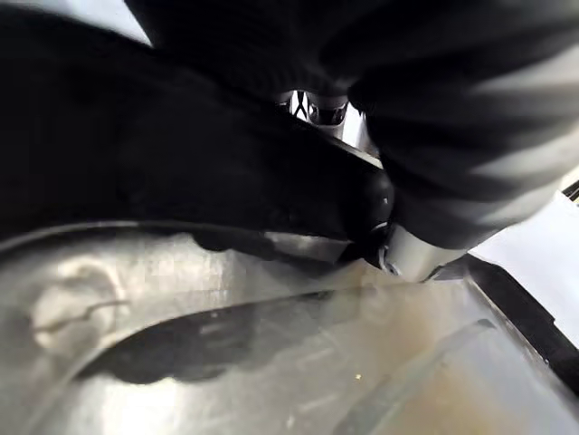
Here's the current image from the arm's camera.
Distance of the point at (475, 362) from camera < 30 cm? yep
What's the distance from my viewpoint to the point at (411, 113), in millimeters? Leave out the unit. 54
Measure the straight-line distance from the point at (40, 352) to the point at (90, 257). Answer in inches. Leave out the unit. 1.1
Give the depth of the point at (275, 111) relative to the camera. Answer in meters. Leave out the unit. 0.091
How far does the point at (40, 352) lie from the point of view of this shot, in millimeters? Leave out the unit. 74
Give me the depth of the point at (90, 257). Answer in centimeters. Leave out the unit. 9.0
